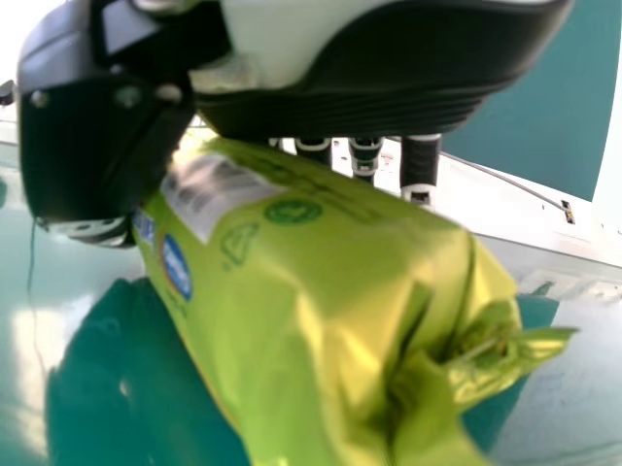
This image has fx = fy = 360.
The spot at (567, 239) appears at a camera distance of 51 cm.
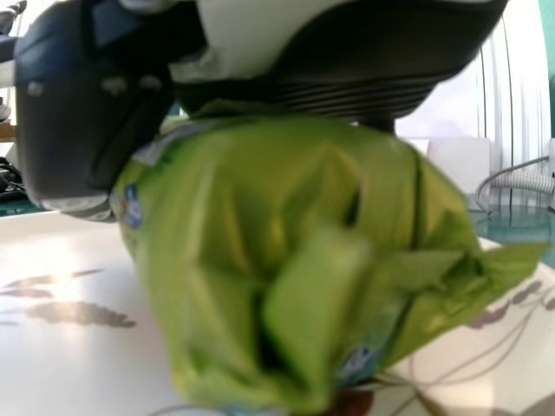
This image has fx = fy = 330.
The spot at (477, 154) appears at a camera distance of 39 cm.
